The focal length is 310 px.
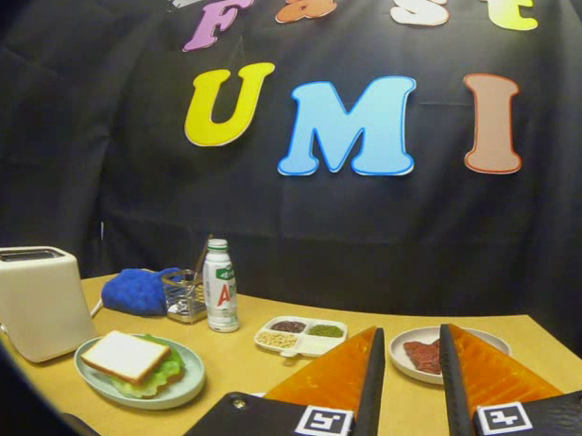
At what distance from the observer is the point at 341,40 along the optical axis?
0.756 meters

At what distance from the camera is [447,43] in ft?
2.077

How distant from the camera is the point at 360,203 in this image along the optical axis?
2.315ft

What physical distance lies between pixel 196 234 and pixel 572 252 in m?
1.001

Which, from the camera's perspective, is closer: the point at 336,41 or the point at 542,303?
the point at 542,303

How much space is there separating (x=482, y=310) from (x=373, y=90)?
2.261 feet

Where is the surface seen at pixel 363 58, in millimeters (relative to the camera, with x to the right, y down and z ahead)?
(157, -498, 724)

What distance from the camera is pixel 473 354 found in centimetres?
9.3

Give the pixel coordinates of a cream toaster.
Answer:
(35, 303)

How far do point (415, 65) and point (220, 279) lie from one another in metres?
0.731

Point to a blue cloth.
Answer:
(138,292)

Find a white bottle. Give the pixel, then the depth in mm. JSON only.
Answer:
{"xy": [219, 286], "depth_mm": 556}

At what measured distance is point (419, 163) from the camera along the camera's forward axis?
2.139 feet

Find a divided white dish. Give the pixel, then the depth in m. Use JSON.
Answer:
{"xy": [300, 337], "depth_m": 0.522}

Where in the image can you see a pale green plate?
(183, 395)

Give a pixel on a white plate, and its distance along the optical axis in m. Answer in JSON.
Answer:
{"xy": [404, 344], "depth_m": 0.459}

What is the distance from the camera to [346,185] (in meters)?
0.721

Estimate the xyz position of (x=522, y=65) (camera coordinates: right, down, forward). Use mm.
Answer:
(560, -477, 545)

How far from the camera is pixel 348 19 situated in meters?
0.758

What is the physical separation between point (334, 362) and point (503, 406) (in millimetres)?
67

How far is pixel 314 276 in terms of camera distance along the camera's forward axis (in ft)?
2.453

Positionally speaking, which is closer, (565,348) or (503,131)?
(565,348)

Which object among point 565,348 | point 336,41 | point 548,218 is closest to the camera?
point 565,348
